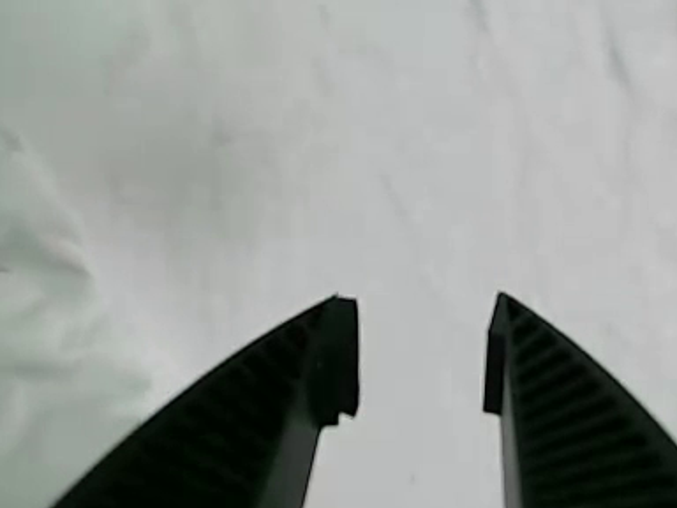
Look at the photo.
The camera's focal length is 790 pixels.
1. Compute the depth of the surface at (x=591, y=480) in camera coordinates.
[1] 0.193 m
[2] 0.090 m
[2] 0.090 m
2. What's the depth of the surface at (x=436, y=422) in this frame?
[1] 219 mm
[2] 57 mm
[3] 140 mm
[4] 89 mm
[1] 219 mm
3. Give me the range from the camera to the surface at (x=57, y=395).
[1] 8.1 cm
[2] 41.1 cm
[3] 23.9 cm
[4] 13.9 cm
[3] 23.9 cm
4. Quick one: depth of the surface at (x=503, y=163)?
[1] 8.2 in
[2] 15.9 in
[1] 8.2 in
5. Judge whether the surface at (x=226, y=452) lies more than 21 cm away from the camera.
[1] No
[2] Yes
[1] No
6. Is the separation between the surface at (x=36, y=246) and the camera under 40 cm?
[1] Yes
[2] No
[1] Yes
